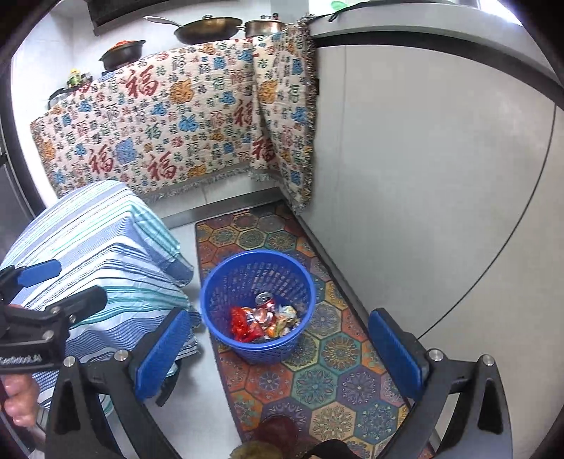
(1) The surface at <177, 135> vs the surface at <460, 271>, which is nearer the lens?
Solution: The surface at <460, 271>
(2) Say which is nearer to the lens: the surface at <161, 371> or the surface at <173, 107>.
Solution: The surface at <161, 371>
(3) what's the real distance the surface at <173, 107> to the surface at <388, 178>
Solution: 71.2 centimetres
(4) I'd like the distance from the camera to the surface at <388, 178>.
Solution: 35.7 centimetres
